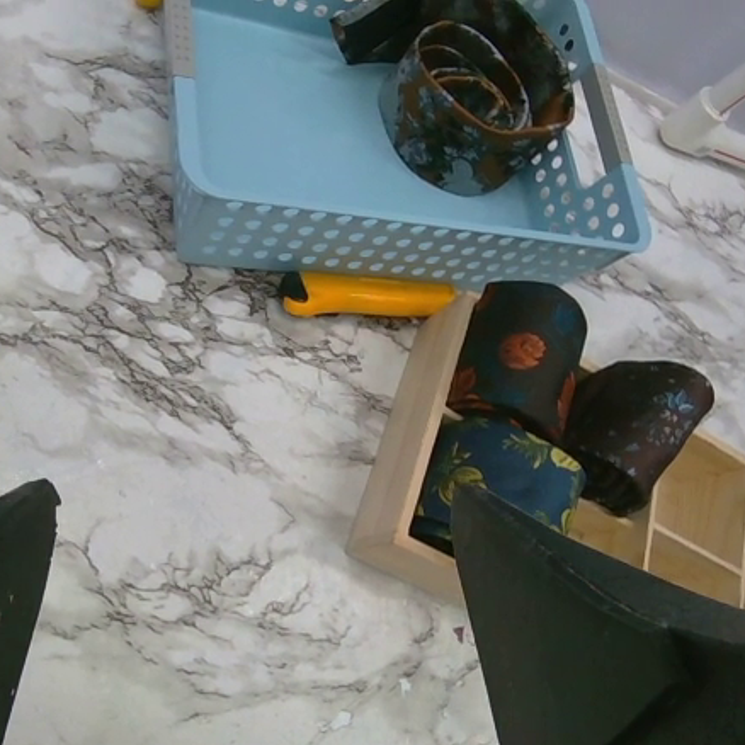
the wooden compartment box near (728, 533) left-right offset from the fingertips (m): right 0.293
the wooden compartment box depth along approach from the fingertips (m): 0.132
